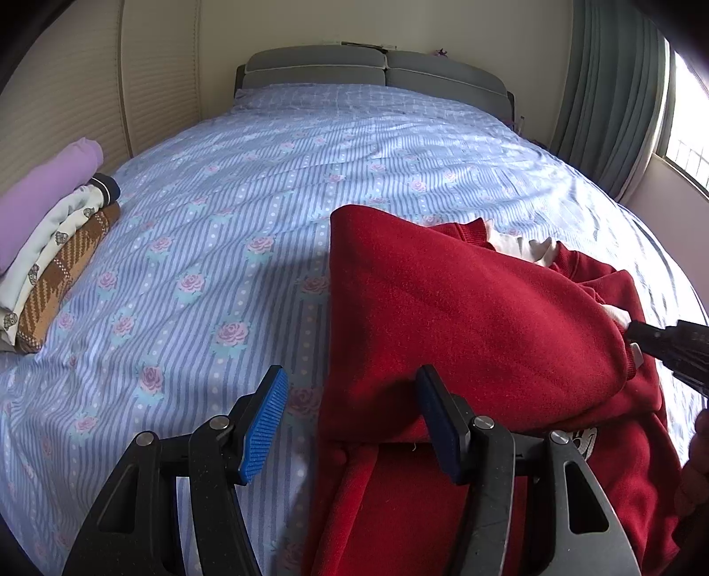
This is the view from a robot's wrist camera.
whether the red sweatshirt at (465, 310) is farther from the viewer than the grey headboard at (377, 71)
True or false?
False

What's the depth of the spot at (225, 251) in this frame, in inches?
8.3

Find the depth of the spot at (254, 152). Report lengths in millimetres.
394

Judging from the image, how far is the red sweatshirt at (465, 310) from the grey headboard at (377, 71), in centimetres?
178.6

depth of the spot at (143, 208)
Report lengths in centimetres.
27.1

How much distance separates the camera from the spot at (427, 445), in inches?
4.7

